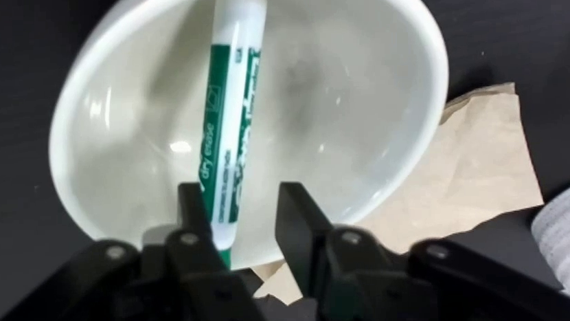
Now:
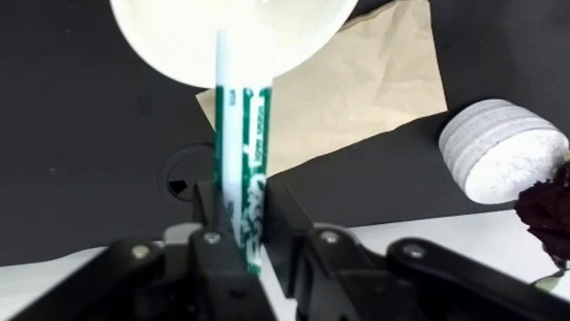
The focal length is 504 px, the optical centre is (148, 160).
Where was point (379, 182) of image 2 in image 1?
hidden
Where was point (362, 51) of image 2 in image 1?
[425, 155]
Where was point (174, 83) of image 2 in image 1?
hidden
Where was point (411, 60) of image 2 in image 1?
[493, 155]
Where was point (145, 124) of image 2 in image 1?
hidden
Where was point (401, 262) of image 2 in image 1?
on the gripper
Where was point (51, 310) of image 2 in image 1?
on the gripper
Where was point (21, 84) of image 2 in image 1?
out of view
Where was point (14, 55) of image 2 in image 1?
out of view
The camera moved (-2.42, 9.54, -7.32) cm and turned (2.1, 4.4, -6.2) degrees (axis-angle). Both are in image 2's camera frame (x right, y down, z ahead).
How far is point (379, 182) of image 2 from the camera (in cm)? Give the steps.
Match in image 1: hidden, so can't triangulate
Depth ≈ 44.1 cm
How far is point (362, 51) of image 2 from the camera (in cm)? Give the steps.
Match in image 1: (425, 155)
Lens distortion: small
With the camera's turn undone = (425, 155) rotated by (-2.1, -4.4, 6.2) degrees = (375, 200)
Disparity in y = 200 - 51 = 149 px
Pixels from centre = 200 - 160 = 40 px
Depth = (focal length · move down - pixels from centre · move ahead) / disparity = (504 · 9.54 - 40 · (-7.32)) / 149 = (4808.16 - (-292.8)) / 149 = 5100.96 / 149 = 34.2 cm
